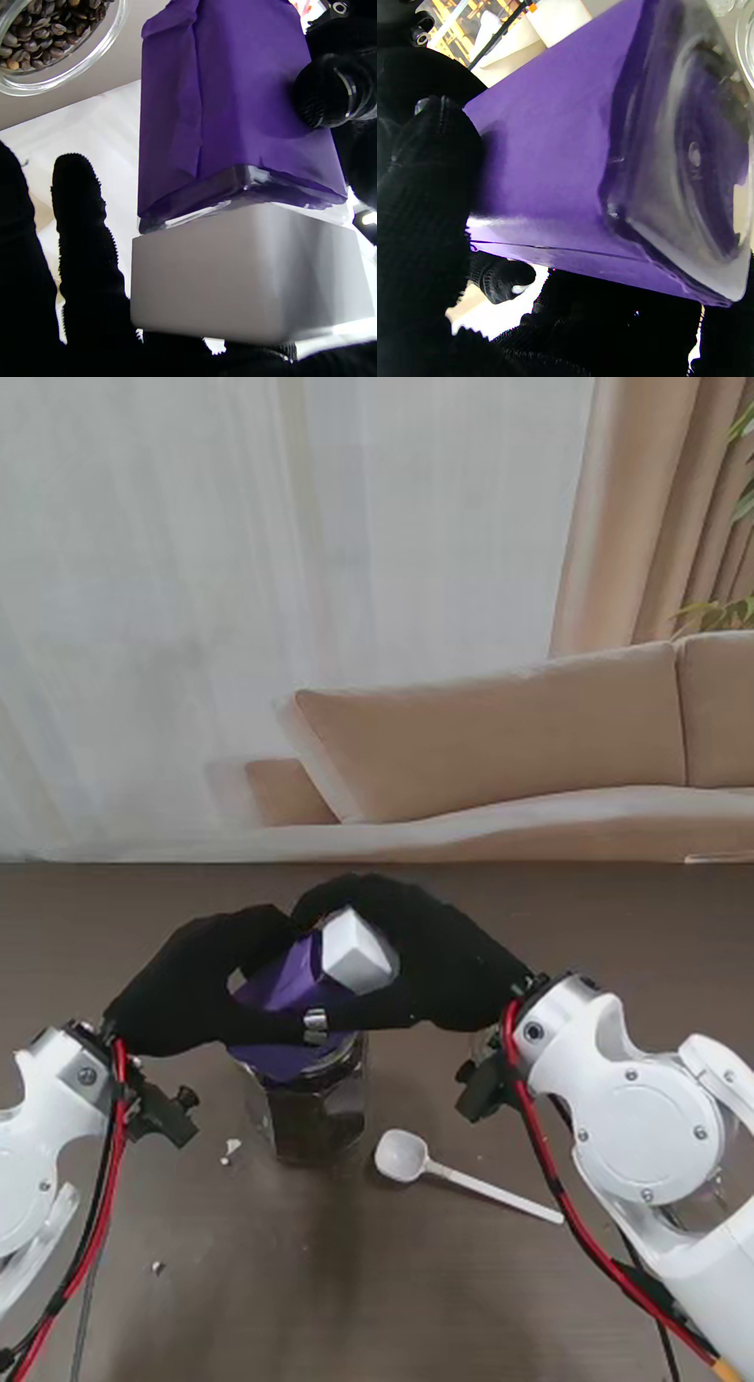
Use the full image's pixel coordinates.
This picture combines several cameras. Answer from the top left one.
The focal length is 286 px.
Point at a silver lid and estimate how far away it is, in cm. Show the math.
Pixel: (251, 272)
Endpoints: (234, 209), (258, 344)
Size in the image = √((258 − 234)² + (344 − 209)²) = 137 px
True size ≈ 3.0 cm
Depth = focal length × true size ÷ size in the image = 286 × 3.0 ÷ 137 = 6.3 cm
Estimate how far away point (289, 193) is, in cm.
8.6
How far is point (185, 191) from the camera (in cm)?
9.0
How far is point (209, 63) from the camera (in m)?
0.09
